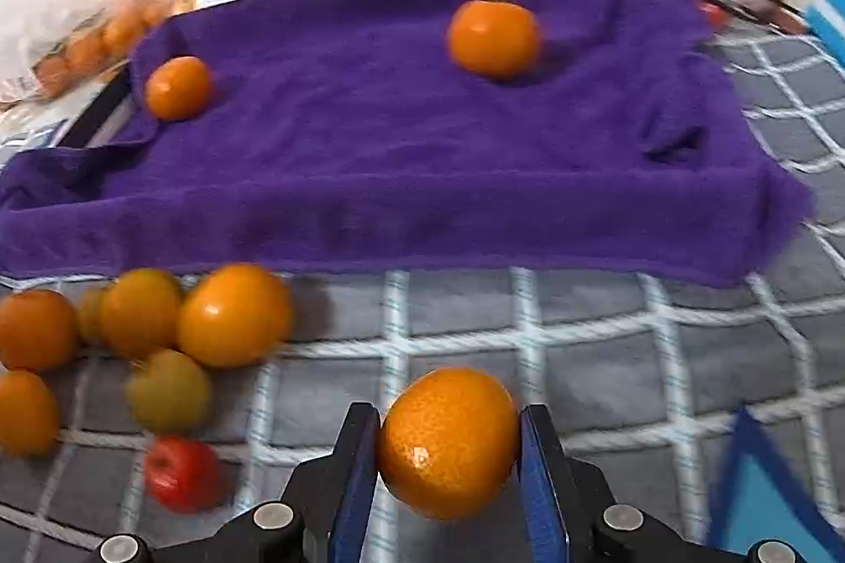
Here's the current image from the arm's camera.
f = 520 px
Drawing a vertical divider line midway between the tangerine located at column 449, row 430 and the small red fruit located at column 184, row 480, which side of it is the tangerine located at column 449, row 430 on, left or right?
right

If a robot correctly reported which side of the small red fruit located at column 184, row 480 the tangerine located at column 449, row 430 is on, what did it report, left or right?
right

